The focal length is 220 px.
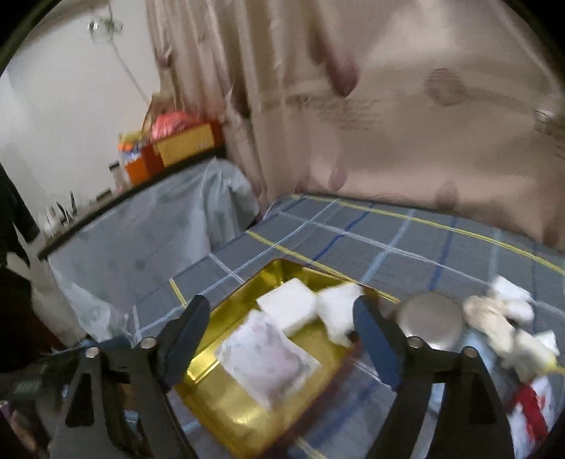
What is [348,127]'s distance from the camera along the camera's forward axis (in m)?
0.454

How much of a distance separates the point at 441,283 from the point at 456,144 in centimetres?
26.6

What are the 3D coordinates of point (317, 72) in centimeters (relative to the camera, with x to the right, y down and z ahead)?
(9.0, -41.0, 41.3)

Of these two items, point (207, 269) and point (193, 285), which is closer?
point (193, 285)

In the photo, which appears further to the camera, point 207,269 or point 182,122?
point 182,122

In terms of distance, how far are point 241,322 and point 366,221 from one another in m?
0.331

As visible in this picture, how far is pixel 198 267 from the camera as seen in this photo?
1.503ft

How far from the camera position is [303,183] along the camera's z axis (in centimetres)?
65.9

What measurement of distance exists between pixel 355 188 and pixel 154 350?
0.564 m

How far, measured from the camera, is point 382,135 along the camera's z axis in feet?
1.320

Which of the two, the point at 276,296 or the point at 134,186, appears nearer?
the point at 276,296

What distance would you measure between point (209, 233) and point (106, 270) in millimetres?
474

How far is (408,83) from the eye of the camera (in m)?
0.287

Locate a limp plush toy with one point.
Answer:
(494, 318)

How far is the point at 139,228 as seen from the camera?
0.714 m

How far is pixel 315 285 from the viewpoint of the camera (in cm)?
30.9

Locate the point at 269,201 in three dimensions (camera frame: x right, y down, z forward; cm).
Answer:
(-3.3, -12.4, 68.0)

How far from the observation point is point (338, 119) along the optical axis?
45.7 centimetres
